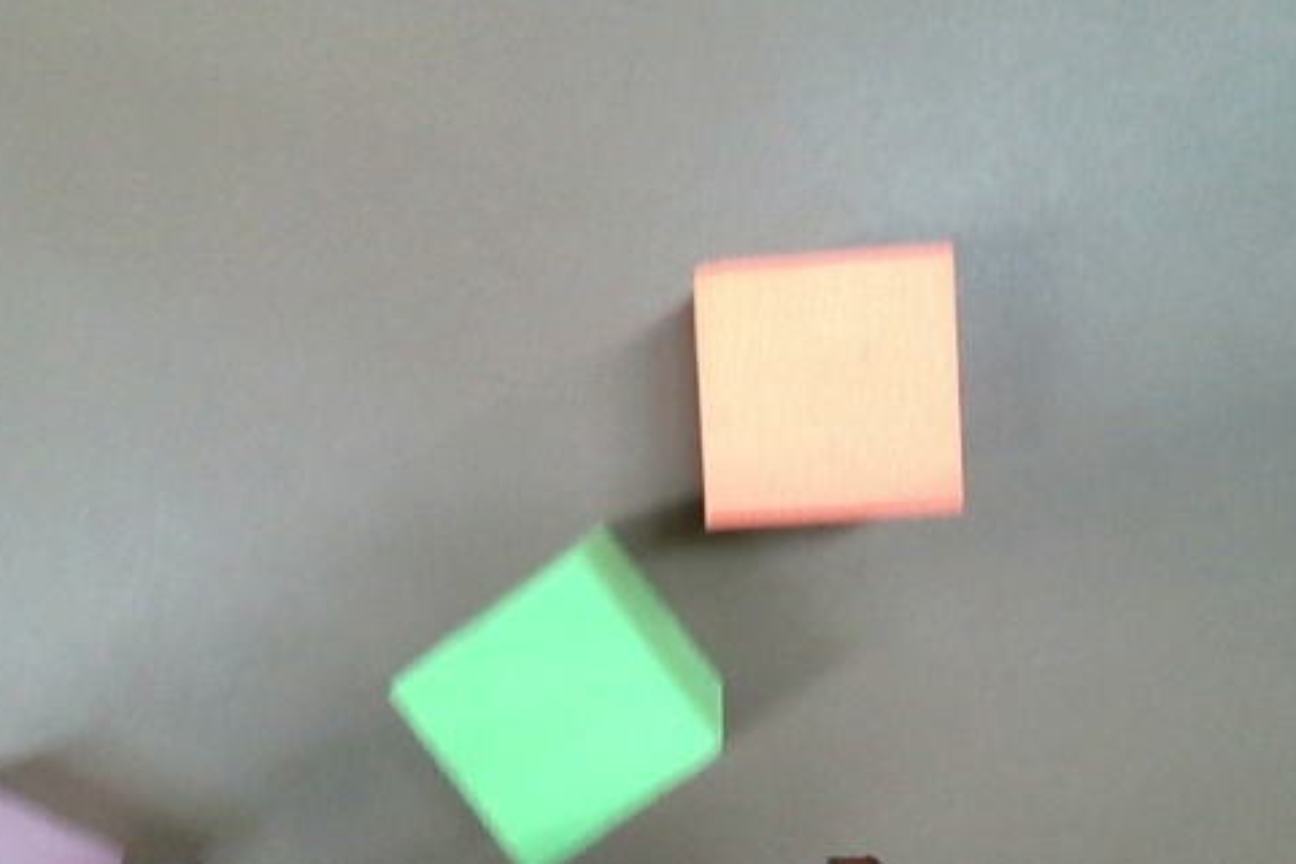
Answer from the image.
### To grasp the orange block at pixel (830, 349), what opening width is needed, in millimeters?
Around 57 millimeters.

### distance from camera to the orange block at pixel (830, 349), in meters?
Around 0.235 meters.

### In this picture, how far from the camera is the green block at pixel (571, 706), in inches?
Around 9.8 inches.

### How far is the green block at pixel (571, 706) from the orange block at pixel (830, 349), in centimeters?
Around 10.2 centimeters.

